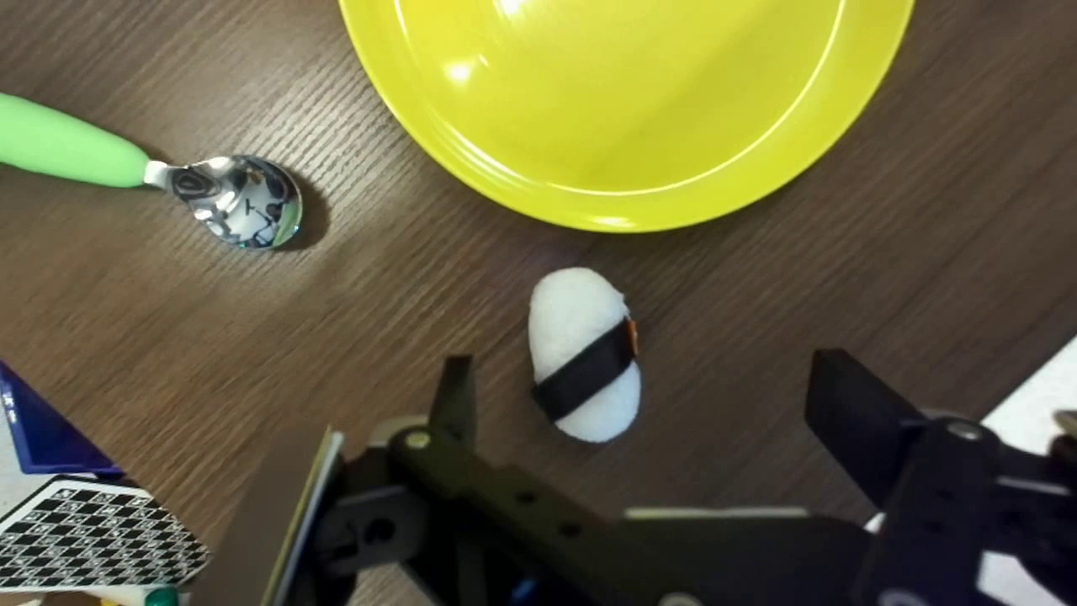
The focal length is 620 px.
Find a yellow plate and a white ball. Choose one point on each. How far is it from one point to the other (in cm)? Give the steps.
Yellow plate: pixel (623, 207), depth ≈ 20.1 cm
White ball: pixel (575, 316), depth ≈ 18.7 cm
Offset across the image ≈ 3.9 cm
Depth offset = 20.1 − 18.7 = 1.4 cm
Total distance = √(offset across the image² + depth offset²) = √(3.9² + 1.4²) = 4.1 cm
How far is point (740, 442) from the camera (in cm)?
22.2
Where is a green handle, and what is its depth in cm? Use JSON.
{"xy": [72, 144], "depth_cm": 18.5}
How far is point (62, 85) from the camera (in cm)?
20.0
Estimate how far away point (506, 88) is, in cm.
20.2
